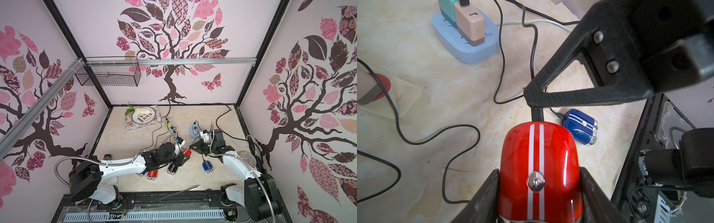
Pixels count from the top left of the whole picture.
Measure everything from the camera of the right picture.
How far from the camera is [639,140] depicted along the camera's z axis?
32.3 cm

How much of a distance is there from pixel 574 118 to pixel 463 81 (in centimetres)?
21.2

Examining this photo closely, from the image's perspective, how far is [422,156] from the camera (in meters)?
0.164

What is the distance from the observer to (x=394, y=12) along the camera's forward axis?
0.221 m

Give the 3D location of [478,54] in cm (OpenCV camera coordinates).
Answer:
(-10.5, -8.9, 22.5)

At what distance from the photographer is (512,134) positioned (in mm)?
86

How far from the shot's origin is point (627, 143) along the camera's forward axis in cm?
31.2

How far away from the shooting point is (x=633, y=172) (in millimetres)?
268

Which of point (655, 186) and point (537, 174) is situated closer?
point (537, 174)

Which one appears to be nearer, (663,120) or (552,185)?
(552,185)

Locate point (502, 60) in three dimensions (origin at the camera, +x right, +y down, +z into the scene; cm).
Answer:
(-7.2, -9.5, 26.6)

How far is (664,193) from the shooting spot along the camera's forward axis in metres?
0.264

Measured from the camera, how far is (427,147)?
16.9 cm

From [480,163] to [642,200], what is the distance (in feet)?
1.003

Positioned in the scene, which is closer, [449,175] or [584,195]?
[584,195]

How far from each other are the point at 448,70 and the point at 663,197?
483 mm

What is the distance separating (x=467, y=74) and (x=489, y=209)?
0.712 ft
